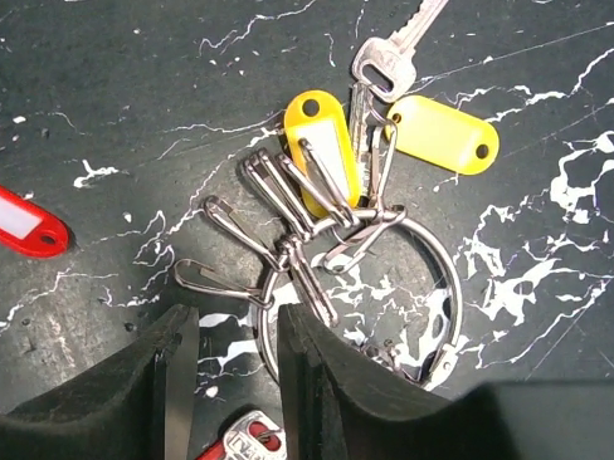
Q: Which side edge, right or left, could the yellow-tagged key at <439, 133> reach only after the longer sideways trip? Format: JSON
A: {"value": "left"}
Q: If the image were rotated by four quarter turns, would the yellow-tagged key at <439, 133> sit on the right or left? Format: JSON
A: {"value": "right"}
